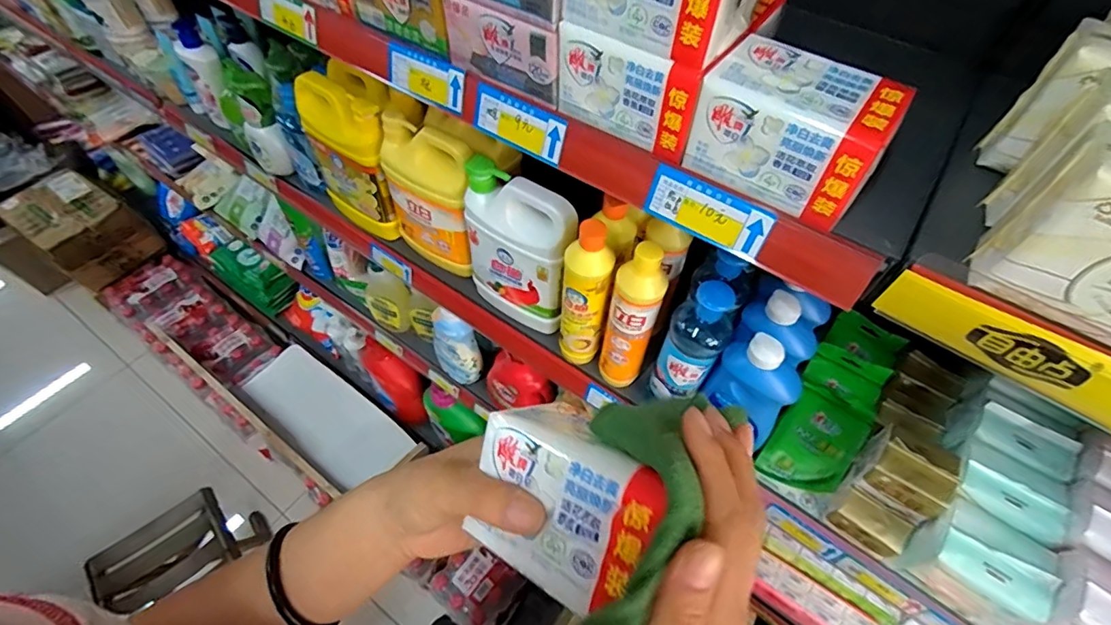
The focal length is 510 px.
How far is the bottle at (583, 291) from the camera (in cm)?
59.8
